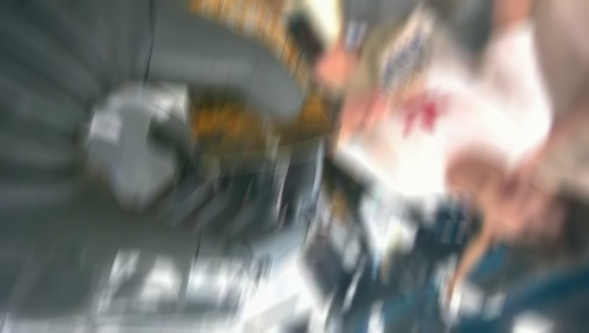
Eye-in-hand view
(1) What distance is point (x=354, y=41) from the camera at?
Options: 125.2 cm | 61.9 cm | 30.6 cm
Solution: 61.9 cm
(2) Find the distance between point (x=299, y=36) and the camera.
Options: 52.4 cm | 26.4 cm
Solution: 52.4 cm
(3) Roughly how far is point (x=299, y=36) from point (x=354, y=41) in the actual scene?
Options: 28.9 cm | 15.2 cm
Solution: 15.2 cm
